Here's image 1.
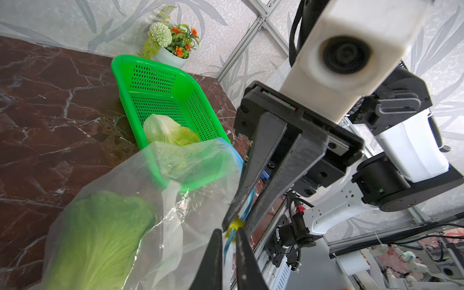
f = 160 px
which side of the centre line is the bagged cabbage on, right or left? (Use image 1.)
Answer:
Left
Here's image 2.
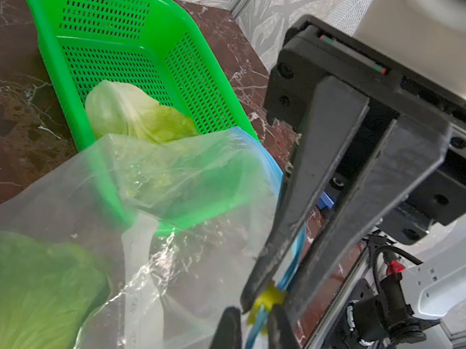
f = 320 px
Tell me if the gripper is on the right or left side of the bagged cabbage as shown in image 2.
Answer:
Right
